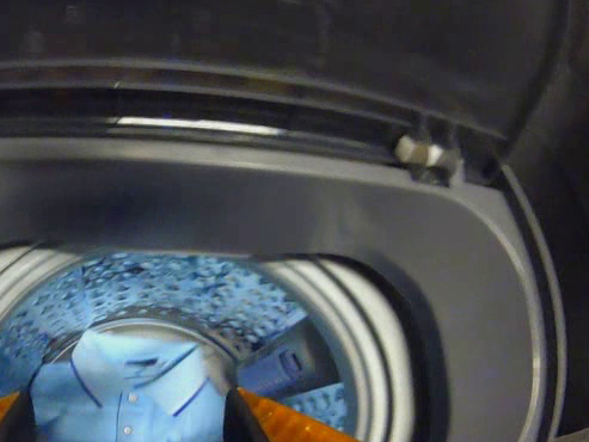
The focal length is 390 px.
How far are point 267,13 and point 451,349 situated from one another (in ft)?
0.67

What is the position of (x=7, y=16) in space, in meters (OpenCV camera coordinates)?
(-0.091, -0.091, 0.095)

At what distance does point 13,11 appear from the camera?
96 mm

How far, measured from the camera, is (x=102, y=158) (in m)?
0.12

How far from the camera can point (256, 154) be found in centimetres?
14.7

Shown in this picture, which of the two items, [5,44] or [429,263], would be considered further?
[429,263]

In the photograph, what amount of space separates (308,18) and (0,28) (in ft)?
0.39

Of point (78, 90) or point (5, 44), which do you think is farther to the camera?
point (78, 90)

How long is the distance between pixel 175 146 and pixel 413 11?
12.7 centimetres

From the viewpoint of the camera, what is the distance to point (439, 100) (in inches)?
7.31

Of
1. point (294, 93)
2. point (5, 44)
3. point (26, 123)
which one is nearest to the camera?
point (5, 44)

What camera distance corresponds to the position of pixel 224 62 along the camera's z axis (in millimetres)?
143

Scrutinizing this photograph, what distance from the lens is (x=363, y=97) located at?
174 millimetres

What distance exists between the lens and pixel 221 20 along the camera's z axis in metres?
0.13

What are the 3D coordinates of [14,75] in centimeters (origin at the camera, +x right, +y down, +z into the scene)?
(-10.0, -6.9, 11.3)

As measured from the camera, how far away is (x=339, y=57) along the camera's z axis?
0.517 feet

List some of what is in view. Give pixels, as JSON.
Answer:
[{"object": "light blue button-front shirt", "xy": [130, 436]}, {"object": "small dark blue-grey fitting", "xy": [284, 373]}]

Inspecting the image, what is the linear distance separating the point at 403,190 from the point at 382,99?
48 mm
